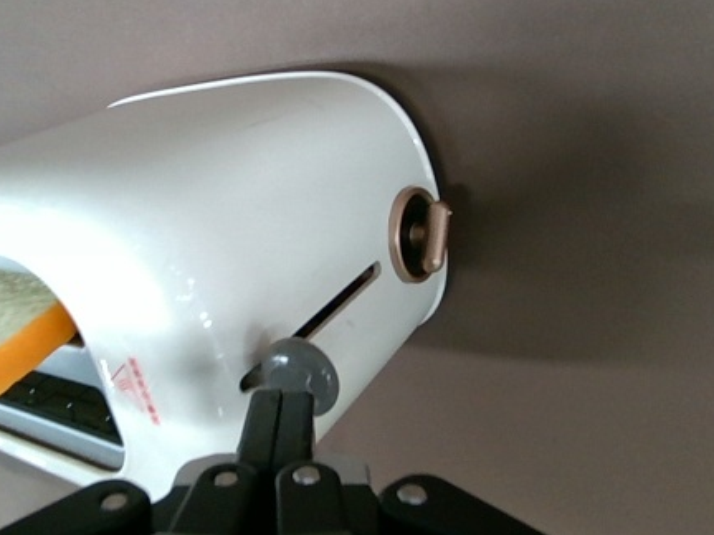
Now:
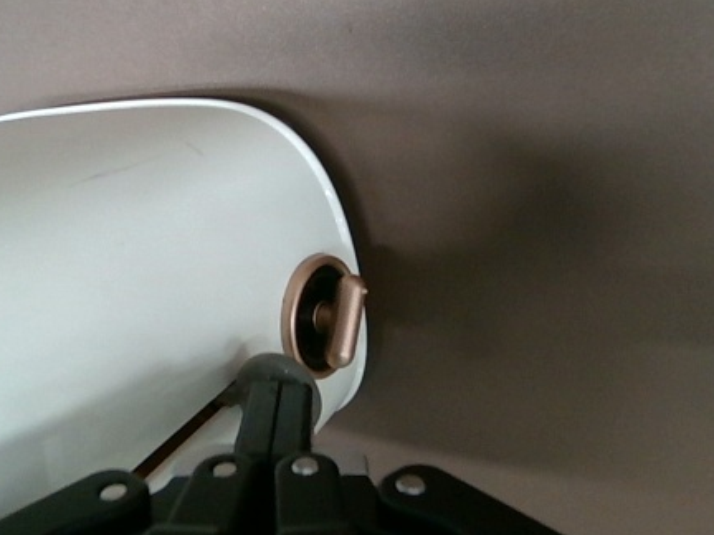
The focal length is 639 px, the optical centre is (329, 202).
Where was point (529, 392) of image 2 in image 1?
[582, 296]
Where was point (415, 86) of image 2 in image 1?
[483, 52]
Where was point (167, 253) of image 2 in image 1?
[311, 179]
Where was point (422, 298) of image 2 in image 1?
[491, 225]
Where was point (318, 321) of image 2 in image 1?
[413, 238]
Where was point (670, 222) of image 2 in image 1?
[690, 145]
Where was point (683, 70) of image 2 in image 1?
[696, 26]
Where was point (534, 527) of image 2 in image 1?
on the gripper
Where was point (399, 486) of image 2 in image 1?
on the gripper
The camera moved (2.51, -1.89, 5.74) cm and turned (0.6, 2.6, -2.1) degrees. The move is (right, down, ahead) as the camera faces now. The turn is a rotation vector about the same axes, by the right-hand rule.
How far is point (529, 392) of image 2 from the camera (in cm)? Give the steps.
Same point in image 1: (582, 296)
Lens distortion: small
Corrected for the turn = (582, 296) rotated by (-0.6, -2.6, 2.1) degrees = (546, 310)
Parallax in y = 310 - 392 = -82 px
Pixels from centre = 310 - 202 = 108 px
Depth = (focal length * move down - pixels from centre * move ahead) / parallax = (639 * (-1.89) - 108 * 5.74) / (-82) = (-1207.71 - 619.92) / (-82) = -1827.63 / (-82) = 22.3 cm
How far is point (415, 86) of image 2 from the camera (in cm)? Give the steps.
Same point in image 1: (483, 52)
Lens distortion: small
Corrected for the turn = (483, 52) rotated by (-0.6, -2.6, 2.1) degrees = (457, 66)
Parallax in x = 457 - 415 = 42 px
Pixels from centre = 457 - 329 = 128 px
Depth = (focal length * move right - pixels from centre * move ahead) / parallax = (639 * 2.51 - 128 * 5.74) / 42 = (1603.89 - 734.72) / 42 = 869.17 / 42 = 20.7 cm
